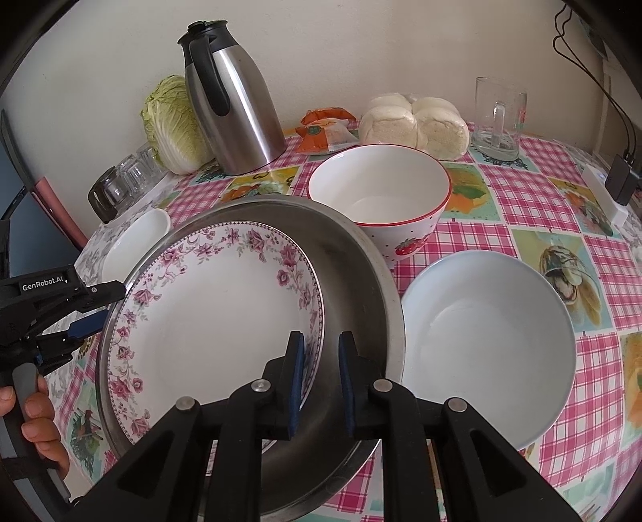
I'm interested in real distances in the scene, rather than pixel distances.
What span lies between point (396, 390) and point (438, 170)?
0.570 feet

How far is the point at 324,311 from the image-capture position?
0.14 m

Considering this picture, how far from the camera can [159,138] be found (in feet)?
1.08

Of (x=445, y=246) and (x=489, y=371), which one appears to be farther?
(x=445, y=246)

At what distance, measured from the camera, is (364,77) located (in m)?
0.36

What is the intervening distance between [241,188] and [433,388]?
33.8 cm

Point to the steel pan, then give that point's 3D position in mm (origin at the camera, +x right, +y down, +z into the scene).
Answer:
(361, 281), at (23, 3, 131)

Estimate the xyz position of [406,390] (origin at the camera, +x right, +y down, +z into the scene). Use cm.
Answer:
(3.0, 3.9, 7.4)

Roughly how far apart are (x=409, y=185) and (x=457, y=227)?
6.2cm

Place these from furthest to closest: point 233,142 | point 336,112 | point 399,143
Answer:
point 336,112 > point 233,142 > point 399,143

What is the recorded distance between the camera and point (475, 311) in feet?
0.43

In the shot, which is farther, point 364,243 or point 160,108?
point 160,108

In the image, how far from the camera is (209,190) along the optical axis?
0.36 m

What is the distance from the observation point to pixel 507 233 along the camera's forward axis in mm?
190

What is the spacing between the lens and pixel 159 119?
0.30m

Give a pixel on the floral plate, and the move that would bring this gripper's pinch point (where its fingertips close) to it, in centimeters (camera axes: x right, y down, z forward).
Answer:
(217, 305), offset (-7.9, -1.4, 4.6)

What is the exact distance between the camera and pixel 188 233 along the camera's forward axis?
0.628 ft

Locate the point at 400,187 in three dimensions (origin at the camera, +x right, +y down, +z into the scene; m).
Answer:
(0.078, -0.086, 0.219)

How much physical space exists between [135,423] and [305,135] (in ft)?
1.26
